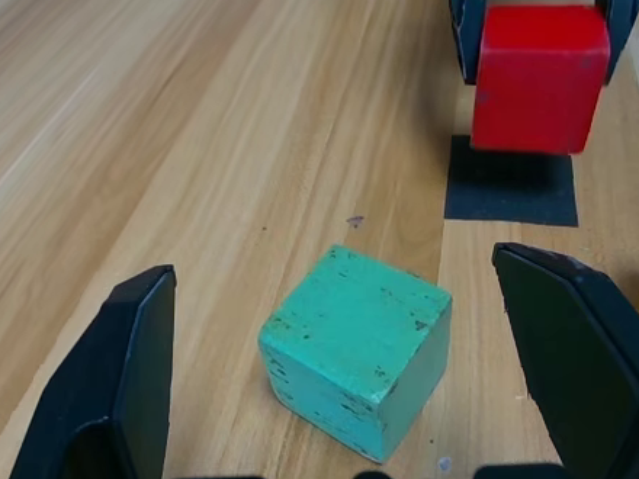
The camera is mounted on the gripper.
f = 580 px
- Jaw opening for the green block at (355, 346)? Round it. Tell me briefly.
- It measures about 0.05 m.
- the red block at (545, 55), width
Round it. Tell me briefly.
- Around 0.04 m across.
- What is the depth value of the red block at (545, 55)? Round it. Tell me briefly.
- Its depth is about 0.20 m.
- Looking at this photo, what's the depth of the green block at (355, 346)? Round it. Tell me briefly.
- About 0.16 m.
